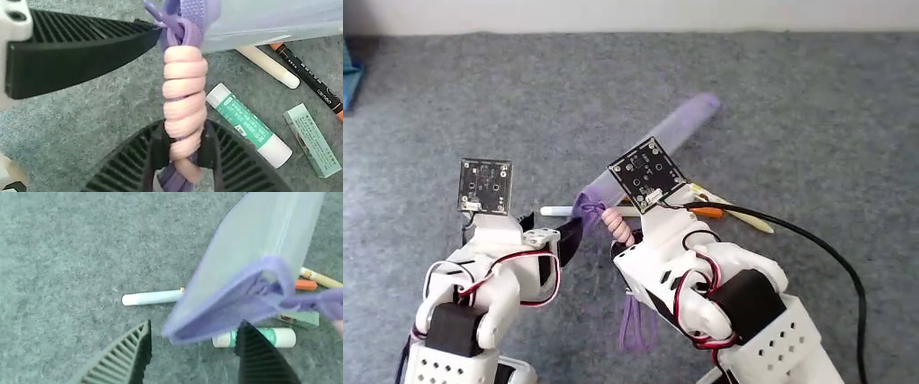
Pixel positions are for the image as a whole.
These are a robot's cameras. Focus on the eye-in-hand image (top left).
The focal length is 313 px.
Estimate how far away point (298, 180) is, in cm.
25.3
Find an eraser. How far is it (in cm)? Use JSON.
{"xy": [312, 141], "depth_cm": 24.6}
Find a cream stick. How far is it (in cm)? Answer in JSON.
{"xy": [269, 66], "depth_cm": 26.8}
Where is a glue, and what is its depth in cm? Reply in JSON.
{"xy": [249, 125], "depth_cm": 24.7}
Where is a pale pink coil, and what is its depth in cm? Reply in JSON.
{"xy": [184, 99], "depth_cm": 12.4}
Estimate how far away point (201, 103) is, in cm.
12.8
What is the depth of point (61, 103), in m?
0.27
